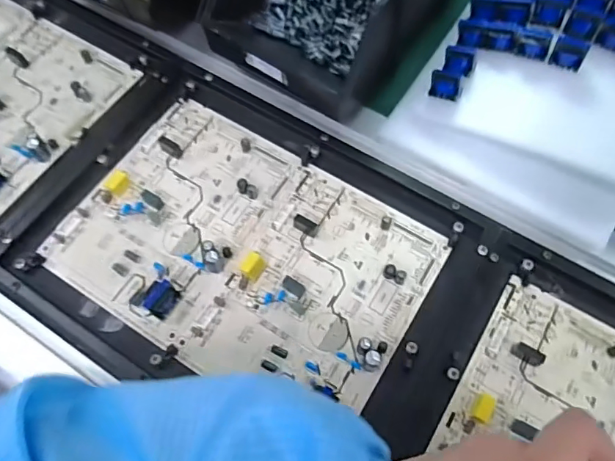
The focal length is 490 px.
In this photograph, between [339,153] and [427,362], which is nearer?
[427,362]

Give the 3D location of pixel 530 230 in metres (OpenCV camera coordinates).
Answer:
(0.183, 0.000, 0.403)

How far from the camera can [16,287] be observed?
38.8 cm

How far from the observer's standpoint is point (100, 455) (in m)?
0.25

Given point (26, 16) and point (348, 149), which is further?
point (26, 16)

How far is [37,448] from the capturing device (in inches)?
9.93

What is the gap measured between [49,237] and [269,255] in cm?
18.5

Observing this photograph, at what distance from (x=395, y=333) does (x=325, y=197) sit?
13.2 cm

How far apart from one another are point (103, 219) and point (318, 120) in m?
0.21

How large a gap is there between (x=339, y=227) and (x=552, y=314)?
0.18m

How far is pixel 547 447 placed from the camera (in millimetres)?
214

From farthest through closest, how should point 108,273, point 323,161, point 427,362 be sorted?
point 323,161 > point 108,273 > point 427,362

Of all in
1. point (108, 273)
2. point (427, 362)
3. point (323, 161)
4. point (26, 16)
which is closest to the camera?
point (427, 362)

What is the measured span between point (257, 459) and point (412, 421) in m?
0.17

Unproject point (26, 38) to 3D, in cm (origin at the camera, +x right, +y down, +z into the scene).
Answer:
(-29.0, -19.8, 50.8)

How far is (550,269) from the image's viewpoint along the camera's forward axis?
40.0 centimetres

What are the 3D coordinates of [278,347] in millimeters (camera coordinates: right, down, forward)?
(-22, 88, 372)

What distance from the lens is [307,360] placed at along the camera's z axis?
370mm

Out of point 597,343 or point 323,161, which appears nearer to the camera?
point 597,343

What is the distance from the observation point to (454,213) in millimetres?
418

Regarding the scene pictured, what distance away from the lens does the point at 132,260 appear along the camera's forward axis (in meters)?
0.41

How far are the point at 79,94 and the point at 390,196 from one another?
309 mm

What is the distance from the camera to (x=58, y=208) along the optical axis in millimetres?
424
